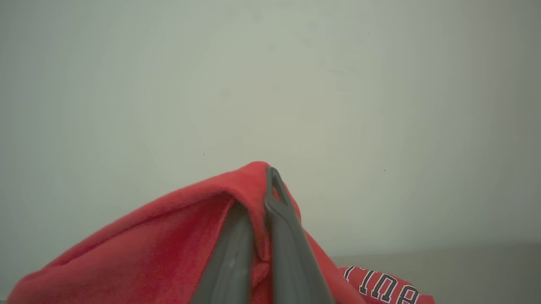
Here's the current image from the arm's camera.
> Determine the distance from the point at column 304, row 71 to the point at column 257, row 107. In meters, please.
0.165 m
> Where along the depth axis is the point at column 257, row 107, counting from the camera in meters?
0.589 m
> I'd like to know the distance between the point at column 151, row 93 and the point at column 193, row 156. In meters, please.
0.209 m
> Length of the straight line joining the point at column 94, row 137 and the point at column 120, row 115 in meters?
0.101 m
> What's the distance from my viewpoint to the point at column 120, row 115 in meters?
0.578 m
> Distance of the point at column 94, row 137 from the lens in meters?
0.584 m
